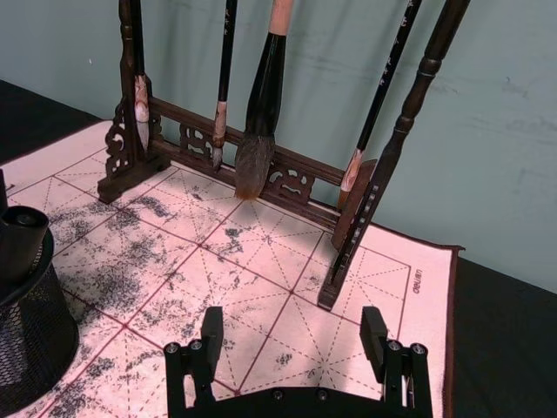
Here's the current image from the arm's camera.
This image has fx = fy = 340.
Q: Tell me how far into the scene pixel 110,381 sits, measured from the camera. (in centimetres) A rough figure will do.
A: 23 centimeters
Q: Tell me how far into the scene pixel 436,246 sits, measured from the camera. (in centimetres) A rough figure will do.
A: 39 centimeters
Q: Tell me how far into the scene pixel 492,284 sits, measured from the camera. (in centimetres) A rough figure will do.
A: 36 centimeters
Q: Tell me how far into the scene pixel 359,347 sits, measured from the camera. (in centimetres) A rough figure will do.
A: 28 centimeters
